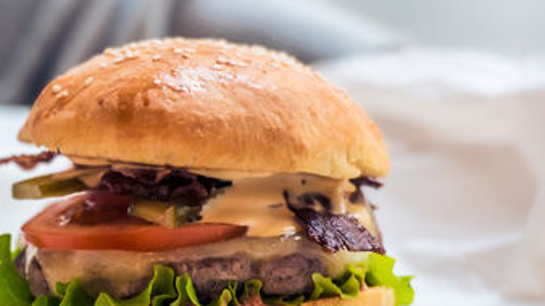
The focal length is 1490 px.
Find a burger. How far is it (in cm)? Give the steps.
Location: (200, 210)
Endpoints: (0, 161), (381, 239)
Span in pixels = sqrt((381 - 0)**2 + (239 - 161)**2) = 389 px
Physical span ~ 11.9 cm
Distance = focal length * physical span / span in pixels = 1490 * 11.9 / 389 = 45.6 cm
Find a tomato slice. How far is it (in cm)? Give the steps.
Location: (115, 227)
Endpoints: (24, 223), (244, 234)
Span in pixels = sqrt((244 - 24)**2 + (234 - 223)**2) = 220 px
Physical span ~ 6.7 cm
Distance = focal length * physical span / span in pixels = 1490 * 6.7 / 220 = 45.4 cm
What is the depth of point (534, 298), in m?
0.493
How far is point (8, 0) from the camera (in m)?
0.670
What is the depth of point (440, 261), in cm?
53.2
